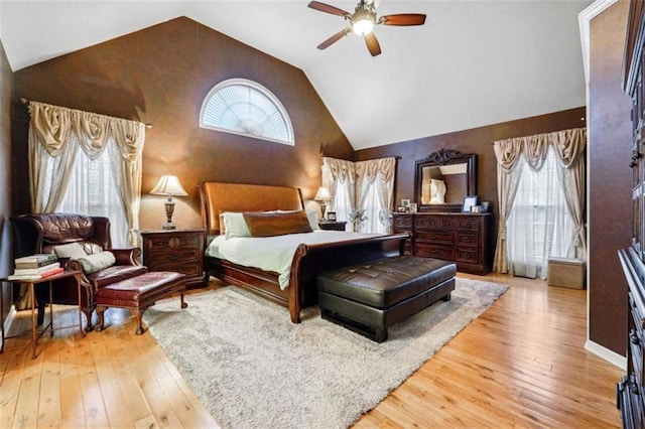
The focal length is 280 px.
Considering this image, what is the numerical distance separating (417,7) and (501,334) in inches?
166

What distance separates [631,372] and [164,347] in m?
2.87

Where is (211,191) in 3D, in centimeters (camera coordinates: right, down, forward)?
(-178, -36, 444)

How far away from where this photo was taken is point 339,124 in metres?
6.71

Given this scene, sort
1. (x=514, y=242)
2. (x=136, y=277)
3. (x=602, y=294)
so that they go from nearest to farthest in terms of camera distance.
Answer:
(x=602, y=294) < (x=136, y=277) < (x=514, y=242)

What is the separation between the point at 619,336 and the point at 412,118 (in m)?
4.69

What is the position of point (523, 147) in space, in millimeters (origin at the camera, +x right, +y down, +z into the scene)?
(3400, -1133, 4688)

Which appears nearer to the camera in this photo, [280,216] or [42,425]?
[42,425]

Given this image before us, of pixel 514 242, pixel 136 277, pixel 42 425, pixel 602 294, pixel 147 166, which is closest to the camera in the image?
pixel 42 425

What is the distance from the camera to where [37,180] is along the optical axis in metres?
3.15

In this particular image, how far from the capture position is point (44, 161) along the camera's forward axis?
3209 millimetres

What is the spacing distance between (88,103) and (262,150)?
8.35ft

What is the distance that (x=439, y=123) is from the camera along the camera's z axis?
5.55 meters

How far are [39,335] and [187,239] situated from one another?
1710mm

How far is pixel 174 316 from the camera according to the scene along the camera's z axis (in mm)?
2863

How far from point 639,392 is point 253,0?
519 cm

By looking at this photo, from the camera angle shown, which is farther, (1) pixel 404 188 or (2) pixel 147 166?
(1) pixel 404 188

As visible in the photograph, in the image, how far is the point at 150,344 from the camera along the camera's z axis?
2311 mm

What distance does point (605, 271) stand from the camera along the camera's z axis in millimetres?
2125

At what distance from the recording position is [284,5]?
407cm

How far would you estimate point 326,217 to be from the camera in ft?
20.7

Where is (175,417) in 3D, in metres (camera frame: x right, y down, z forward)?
(-0.80, 1.10, 1.51)

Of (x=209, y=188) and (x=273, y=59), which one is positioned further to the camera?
(x=273, y=59)
